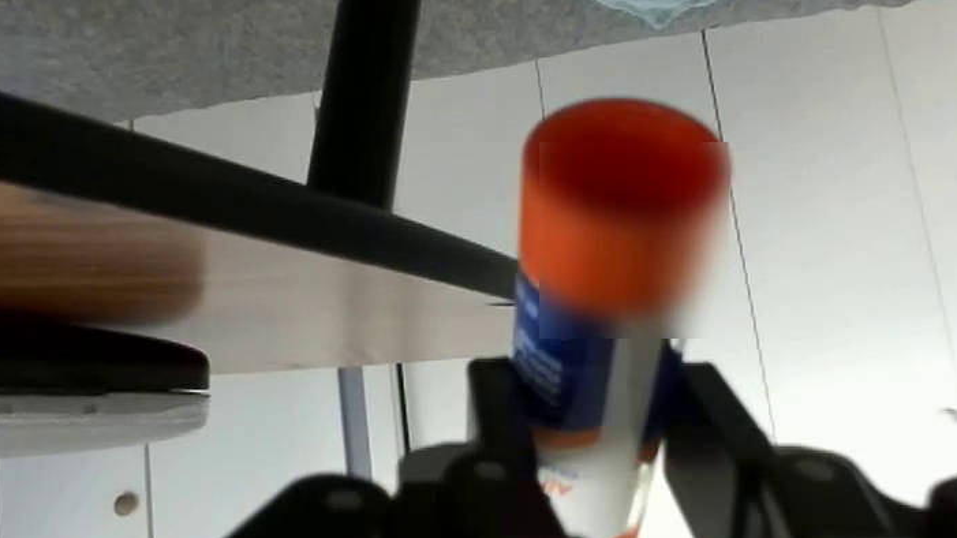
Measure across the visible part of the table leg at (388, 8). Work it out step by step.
True span ~ 3.0 cm
Edges: (339, 1), (419, 13)
Apparent span = sqrt((419 - 339)**2 + (13 - 1)**2) = 81 px
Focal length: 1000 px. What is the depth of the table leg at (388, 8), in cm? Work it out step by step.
Depth = focal length * true span / apparent span = 1000 * 3.0 / 81 = 37.0 cm
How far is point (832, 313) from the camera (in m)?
2.06
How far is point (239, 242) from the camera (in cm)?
20.9
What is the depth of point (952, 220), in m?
2.06
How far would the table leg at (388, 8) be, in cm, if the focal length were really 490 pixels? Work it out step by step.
Depth = focal length * true span / apparent span = 490 * 3.0 / 81 = 18.1 cm
